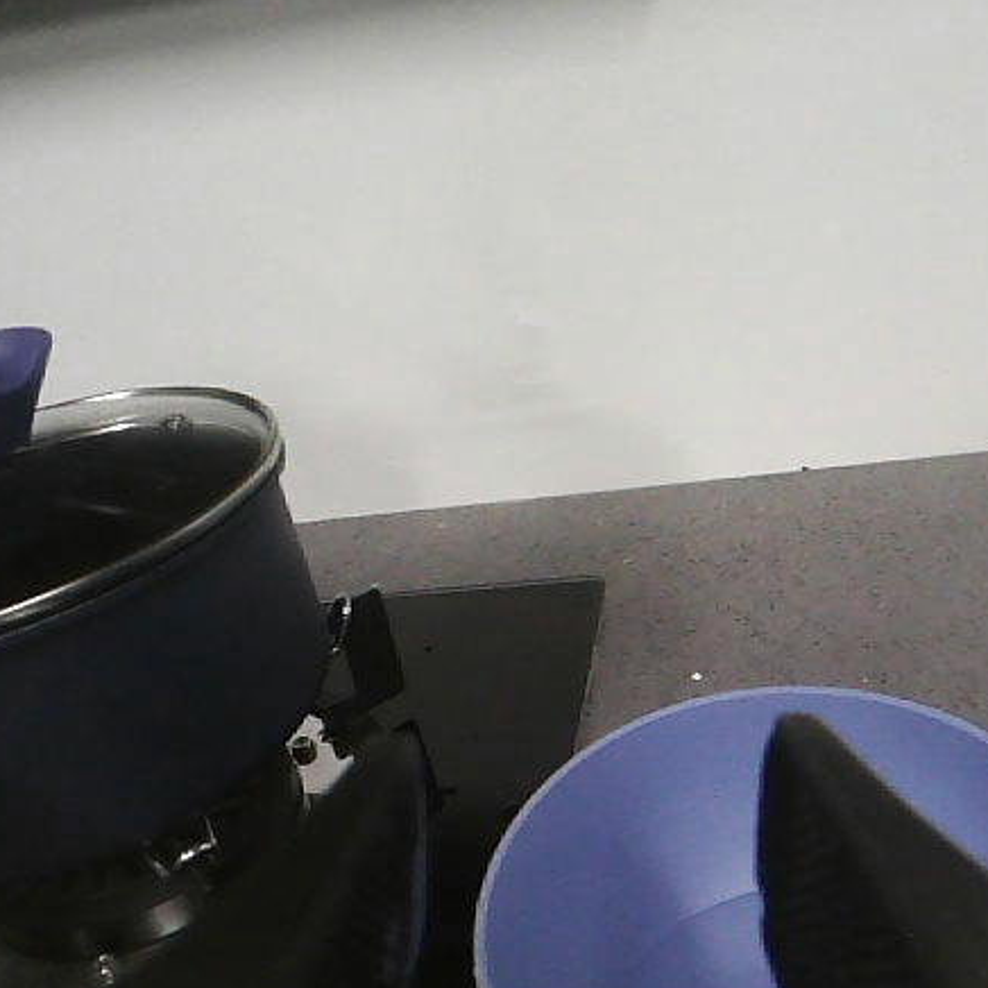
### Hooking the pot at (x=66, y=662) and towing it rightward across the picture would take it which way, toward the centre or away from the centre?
Toward the centre.

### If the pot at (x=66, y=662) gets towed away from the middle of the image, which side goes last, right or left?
Right.

